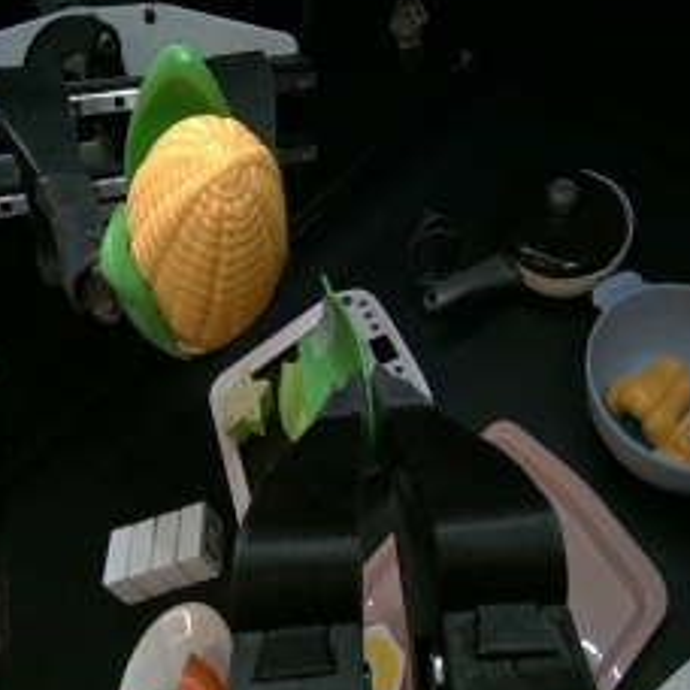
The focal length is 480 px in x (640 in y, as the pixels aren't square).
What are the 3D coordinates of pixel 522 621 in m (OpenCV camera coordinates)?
(0.026, 0.031, 0.070)

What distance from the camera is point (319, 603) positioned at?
0.232 feet

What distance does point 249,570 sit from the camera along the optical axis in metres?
0.07

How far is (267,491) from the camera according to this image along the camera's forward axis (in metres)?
0.08

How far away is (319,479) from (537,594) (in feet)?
0.13

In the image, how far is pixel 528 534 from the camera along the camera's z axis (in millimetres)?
72

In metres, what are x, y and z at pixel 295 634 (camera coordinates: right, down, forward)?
(-0.007, 0.032, 0.071)

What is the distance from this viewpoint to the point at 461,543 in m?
0.07

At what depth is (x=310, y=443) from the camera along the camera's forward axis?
10.0 centimetres

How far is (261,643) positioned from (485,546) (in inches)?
1.38

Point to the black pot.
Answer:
(567, 228)

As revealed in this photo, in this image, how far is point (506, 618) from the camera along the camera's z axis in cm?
7.1

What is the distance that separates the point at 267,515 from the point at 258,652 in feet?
0.05

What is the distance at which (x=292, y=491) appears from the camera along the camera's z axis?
3.29 inches
